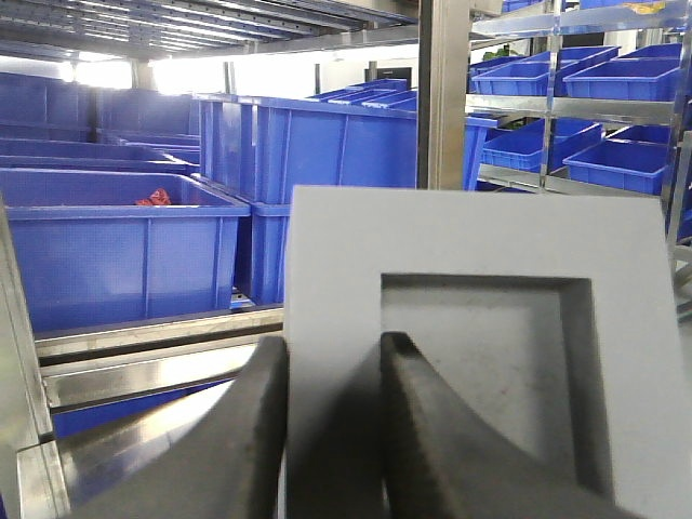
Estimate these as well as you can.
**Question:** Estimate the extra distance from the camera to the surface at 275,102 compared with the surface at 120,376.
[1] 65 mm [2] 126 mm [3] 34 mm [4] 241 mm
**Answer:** [2]

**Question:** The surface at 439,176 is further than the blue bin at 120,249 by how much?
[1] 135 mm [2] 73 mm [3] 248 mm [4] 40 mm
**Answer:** [1]

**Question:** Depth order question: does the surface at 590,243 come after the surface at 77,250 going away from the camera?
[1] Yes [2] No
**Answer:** [2]

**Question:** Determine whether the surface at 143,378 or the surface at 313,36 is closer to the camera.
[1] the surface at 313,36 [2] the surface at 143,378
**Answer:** [2]

